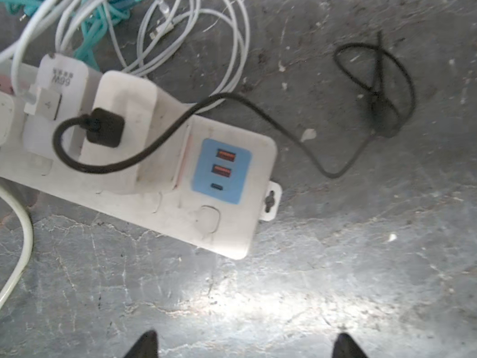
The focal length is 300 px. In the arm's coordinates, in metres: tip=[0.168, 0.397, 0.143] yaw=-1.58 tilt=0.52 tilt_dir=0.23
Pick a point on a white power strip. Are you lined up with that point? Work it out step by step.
White power strip: pixel (195, 214)
Going straight down, the gripper lands at: (269, 251)
Offset right in the picture ≈ -0.046 m
Offset up in the picture ≈ 0.029 m
Picture right, in the arm's axes = (cos(yaw), sin(yaw)) = (cos(-1.58), sin(-1.58)) = (-0.009, -1.000)
Picture up, in the arm's axes = (-sin(yaw), cos(yaw)) = (1.000, -0.009)
Move = offset right × picture right + offset up × picture up = -0.046 × (-0.009, -1.000) + 0.029 × (1.000, -0.009) = (0.029, 0.046) m
Goal = tip + move = (0.168, 0.397) + (0.029, 0.046) = (0.197, 0.443) m
Length of the move = √(0.029² + 0.046²) = 0.054 m
Lined up (within 0.02 m)? 0.054 ≥ 0.02, so no
